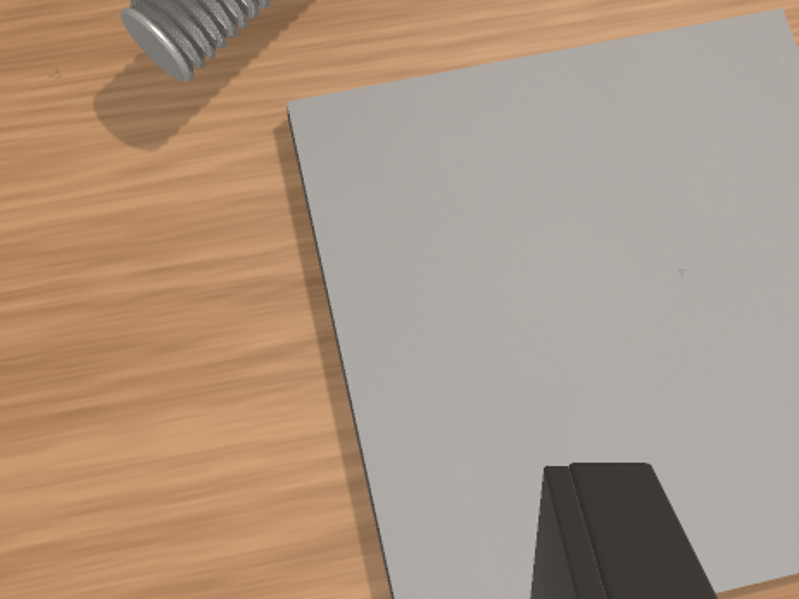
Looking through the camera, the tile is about 6 inches away.
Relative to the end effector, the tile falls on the right.
